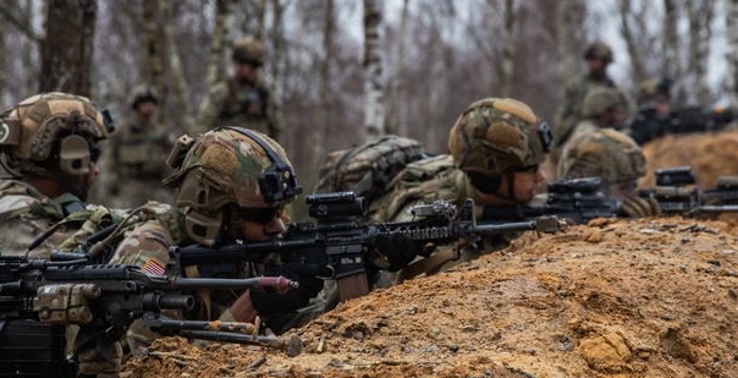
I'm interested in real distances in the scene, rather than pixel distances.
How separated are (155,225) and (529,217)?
2.71 metres

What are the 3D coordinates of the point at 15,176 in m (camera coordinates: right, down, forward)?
(-2.26, -0.08, 6.43)

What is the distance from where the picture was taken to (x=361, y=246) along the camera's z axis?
539 cm

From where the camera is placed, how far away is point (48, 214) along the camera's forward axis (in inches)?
237

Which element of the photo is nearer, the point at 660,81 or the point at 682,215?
the point at 682,215

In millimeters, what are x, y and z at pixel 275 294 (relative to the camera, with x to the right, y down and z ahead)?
(-482, 542, 5202)

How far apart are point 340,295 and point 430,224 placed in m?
0.66

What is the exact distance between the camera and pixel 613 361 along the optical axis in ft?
13.7

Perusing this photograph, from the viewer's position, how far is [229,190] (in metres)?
5.10

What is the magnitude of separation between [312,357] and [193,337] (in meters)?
0.57

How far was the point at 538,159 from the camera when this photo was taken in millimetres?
6679

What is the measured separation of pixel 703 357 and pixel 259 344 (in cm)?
208

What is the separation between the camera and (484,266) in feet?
18.2

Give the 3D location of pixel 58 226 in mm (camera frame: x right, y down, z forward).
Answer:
(-1610, 196, 5204)

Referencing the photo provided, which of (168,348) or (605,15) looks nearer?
(168,348)

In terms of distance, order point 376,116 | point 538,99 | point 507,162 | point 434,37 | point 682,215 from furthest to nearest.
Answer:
point 538,99 > point 434,37 > point 376,116 > point 682,215 > point 507,162

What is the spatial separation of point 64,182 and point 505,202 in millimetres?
2878

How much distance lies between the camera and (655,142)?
14957 millimetres

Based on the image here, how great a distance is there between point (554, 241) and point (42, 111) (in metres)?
3.24

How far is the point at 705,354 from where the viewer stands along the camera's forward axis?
4498 mm

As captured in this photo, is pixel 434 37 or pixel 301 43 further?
pixel 434 37

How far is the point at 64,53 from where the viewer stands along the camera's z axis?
8300 millimetres

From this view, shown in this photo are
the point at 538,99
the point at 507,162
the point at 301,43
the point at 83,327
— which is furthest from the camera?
the point at 538,99
